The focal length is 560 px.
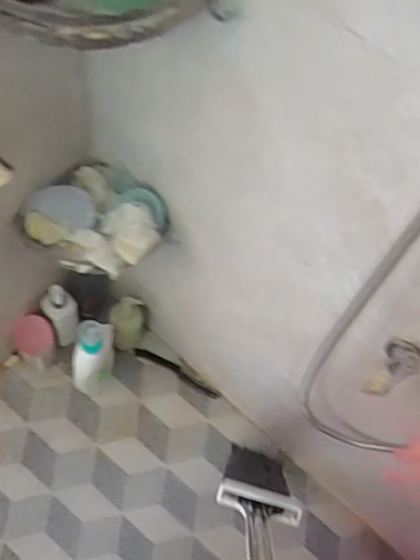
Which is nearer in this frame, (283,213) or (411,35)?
(411,35)

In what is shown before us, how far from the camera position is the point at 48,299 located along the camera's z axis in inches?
44.24

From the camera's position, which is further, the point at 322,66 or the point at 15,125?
the point at 15,125

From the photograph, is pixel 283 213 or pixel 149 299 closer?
pixel 283 213

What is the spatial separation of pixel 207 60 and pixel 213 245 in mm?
297

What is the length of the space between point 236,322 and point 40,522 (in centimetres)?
57.5

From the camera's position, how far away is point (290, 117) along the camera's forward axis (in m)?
0.70

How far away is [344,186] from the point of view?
711 millimetres

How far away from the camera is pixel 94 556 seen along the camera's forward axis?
1034mm

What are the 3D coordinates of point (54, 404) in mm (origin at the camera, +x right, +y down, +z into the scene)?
(-344, 276, 1172)

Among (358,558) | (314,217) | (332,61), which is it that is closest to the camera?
(332,61)

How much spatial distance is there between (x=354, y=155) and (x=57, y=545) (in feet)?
2.89

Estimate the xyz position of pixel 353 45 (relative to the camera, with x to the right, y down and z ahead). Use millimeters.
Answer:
(123, -200, 608)

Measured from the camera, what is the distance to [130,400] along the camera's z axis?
120.7cm

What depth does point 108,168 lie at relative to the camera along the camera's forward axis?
39.76 inches

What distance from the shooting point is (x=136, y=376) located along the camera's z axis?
123.1 cm

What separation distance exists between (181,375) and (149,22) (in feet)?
2.56

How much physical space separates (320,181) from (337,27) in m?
0.16

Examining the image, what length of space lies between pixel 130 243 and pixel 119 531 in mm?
597

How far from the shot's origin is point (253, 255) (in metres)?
0.88

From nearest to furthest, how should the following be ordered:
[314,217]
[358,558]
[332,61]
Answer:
[332,61]
[314,217]
[358,558]

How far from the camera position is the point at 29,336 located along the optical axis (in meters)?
1.16

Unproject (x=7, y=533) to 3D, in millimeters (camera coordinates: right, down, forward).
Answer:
(-418, 521, 1022)
